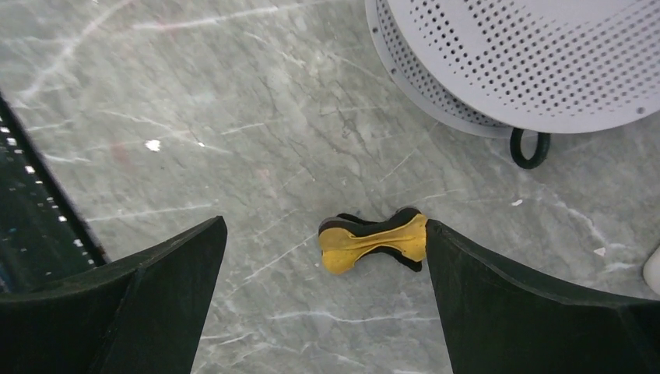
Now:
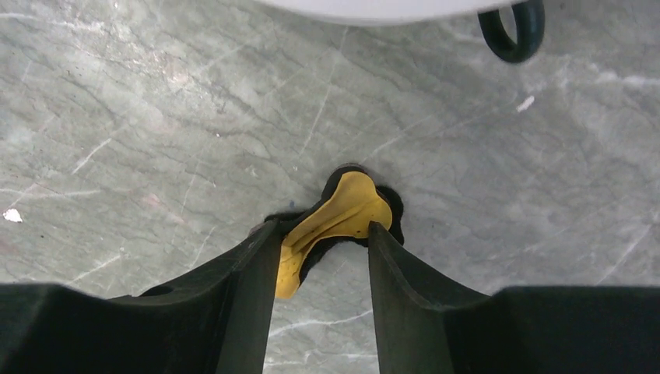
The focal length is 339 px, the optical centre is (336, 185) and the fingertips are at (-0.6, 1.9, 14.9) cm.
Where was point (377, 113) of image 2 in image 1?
[435, 175]
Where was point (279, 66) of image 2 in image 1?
[391, 126]
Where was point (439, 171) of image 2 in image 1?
[457, 225]
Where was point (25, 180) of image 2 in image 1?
[182, 125]
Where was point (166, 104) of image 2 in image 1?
[313, 118]
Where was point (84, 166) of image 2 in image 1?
[232, 133]
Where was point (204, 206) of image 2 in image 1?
[297, 191]
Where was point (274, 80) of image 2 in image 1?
[385, 133]
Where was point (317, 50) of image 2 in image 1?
[416, 127]
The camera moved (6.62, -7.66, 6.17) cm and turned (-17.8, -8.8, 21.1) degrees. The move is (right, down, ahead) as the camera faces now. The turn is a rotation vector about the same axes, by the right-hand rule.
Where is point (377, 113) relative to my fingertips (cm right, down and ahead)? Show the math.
Match in image 1: (435, 175)
Lens distortion: small
With the camera's turn undone = (435, 175) rotated by (17.8, 8.8, -21.1) degrees = (471, 11)
Shift in y = 11 - 113 = -102 px
Pixels from centre = 11 - 185 = -174 px
Depth = (focal length * move down - pixels from centre * move ahead) / shift = (339 * (-7.66) - (-174) * 6.17) / (-102) = (-2596.74 - (-1073.58)) / (-102) = -1523.16 / (-102) = 14.9 cm
Right of the camera = (x - centre x) * depth / focal length = (377 - 336) * 14.9 / 339 = 1.8 cm
Down from the camera = (y - centre y) * depth / focal length = (113 - 185) * 14.9 / 339 = -3.2 cm
Offset = (right, down, depth) - fingertips = (1.8, -3.2, 14.9) - (-0.6, 1.9, 14.9) = (2.4, -5.1, 0.0) cm
Between the fingers? no
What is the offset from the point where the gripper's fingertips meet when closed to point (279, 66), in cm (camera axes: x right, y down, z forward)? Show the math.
Match in image 1: (391, 126)
Lens distortion: small
With the camera's turn undone = (391, 126) rotated by (17.8, 8.8, -21.1) degrees = (405, -25)
Shift in x = 405 - 279 = 126 px
Pixels from centre = 405 - 336 = 69 px
Depth = (focal length * move right - pixels from centre * move ahead) / shift = (339 * 6.62 - 69 * 6.17) / 126 = (2244.18 - 425.73) / 126 = 1818.45 / 126 = 14.4 cm
Right of the camera = (x - centre x) * depth / focal length = (279 - 336) * 14.4 / 339 = -2.4 cm
Down from the camera = (y - centre y) * depth / focal length = (66 - 185) * 14.4 / 339 = -5.1 cm
Offset = (right, down, depth) - fingertips = (-2.4, -5.1, 14.4) - (-0.6, 1.9, 14.9) = (-1.8, -7.0, -0.5) cm
Between the fingers? no
